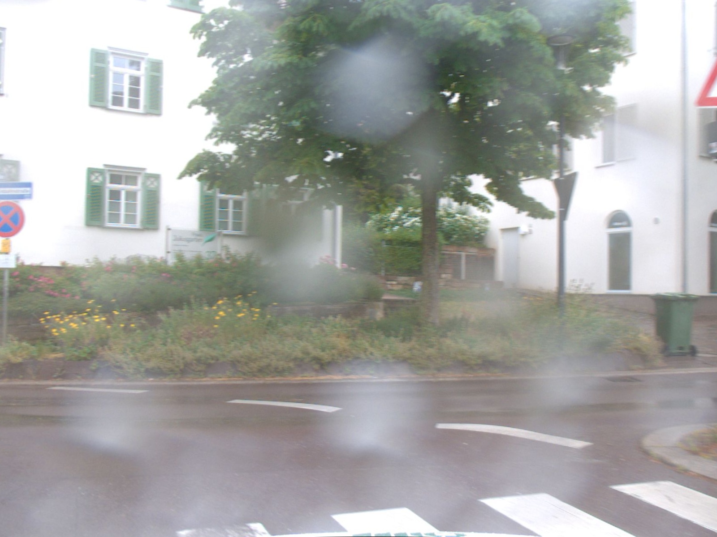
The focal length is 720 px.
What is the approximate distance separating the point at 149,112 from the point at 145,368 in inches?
335

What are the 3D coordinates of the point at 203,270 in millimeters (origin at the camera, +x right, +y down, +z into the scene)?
(-3337, 42, 15641)

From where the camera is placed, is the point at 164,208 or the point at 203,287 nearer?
the point at 203,287

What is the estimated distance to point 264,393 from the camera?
10.0m

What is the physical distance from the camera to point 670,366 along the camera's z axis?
11580 millimetres

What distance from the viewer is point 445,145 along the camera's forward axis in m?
12.2

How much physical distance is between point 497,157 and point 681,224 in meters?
10.6

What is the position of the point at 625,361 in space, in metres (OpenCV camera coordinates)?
(4.11, 1.36, 11.06)

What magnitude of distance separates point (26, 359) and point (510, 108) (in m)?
8.33

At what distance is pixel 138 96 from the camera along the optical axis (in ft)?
71.2

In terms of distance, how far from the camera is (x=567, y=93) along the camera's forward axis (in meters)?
10.6

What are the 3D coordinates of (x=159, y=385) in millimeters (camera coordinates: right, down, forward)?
(-2877, 1622, 10554)

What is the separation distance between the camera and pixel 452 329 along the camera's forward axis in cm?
1239

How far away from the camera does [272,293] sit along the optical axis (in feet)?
52.6

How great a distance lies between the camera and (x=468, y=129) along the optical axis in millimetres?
12477

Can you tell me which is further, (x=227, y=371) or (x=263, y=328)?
(x=263, y=328)

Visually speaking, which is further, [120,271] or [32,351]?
[120,271]

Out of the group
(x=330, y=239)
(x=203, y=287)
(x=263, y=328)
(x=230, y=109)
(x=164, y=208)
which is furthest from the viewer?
(x=330, y=239)

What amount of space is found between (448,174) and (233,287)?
5.49 metres

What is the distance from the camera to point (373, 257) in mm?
22843

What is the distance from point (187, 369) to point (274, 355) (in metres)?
1.30

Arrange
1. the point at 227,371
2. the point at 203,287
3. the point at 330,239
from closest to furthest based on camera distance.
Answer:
the point at 227,371 < the point at 203,287 < the point at 330,239

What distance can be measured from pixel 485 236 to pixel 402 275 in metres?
5.47
